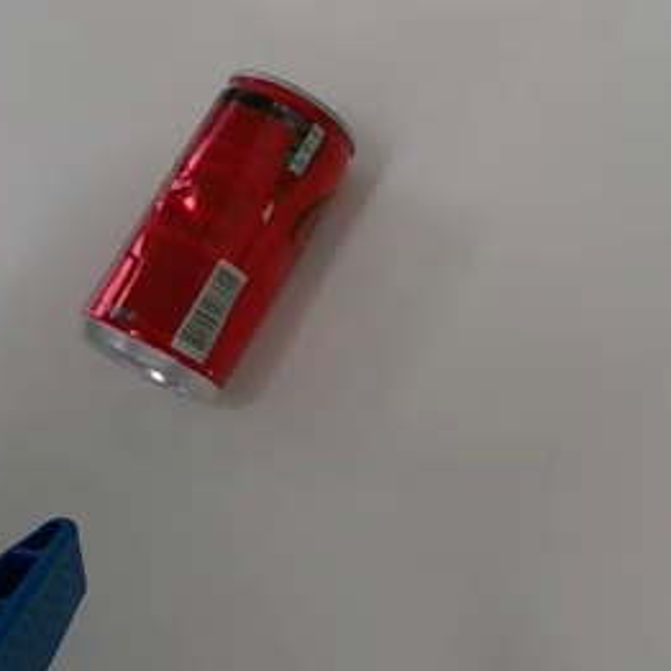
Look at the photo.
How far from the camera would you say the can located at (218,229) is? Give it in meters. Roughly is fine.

0.33 meters.

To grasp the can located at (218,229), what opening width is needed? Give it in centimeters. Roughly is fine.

5 centimeters.

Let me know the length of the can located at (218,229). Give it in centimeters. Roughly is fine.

11 centimeters.

